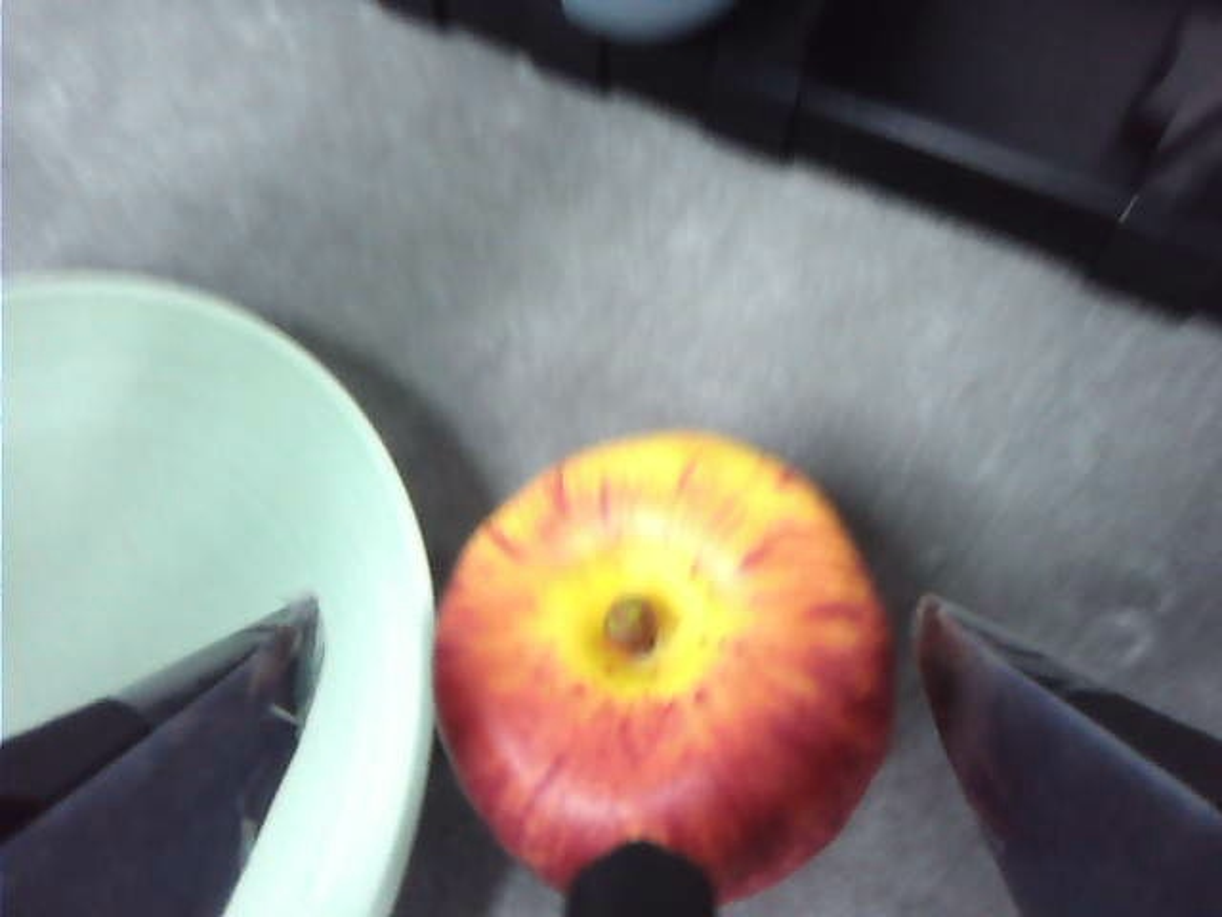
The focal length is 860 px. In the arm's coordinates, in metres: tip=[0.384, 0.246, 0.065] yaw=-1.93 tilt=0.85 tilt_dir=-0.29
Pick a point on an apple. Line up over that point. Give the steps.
Apple: pixel (659, 660)
Going straight down, the gripper lands at: (625, 622)
Offset right in the image ≈ 0.005 m
Offset up in the image ≈ -0.011 m
Image right, in the arm's axes = (cos(yaw), sin(yaw)) = (cos(-1.93), sin(-1.93)) = (-0.352, -0.936)
Image up, in the arm's axes = (-sin(yaw), cos(yaw)) = (0.936, -0.352)
Move = offset right × image right + offset up × image up = 0.005 × (-0.352, -0.936) + (-0.011) × (0.936, -0.352) = (-0.012, -0.001) m
Goal = tip + move = (0.384, 0.246) + (-0.012, -0.001) = (0.372, 0.245) m
Distance to move = √((-0.012)² + (-0.001)²) = 0.012 m
Lined up before the move (within 0.02 m)? 0.012 < 0.02, so yes
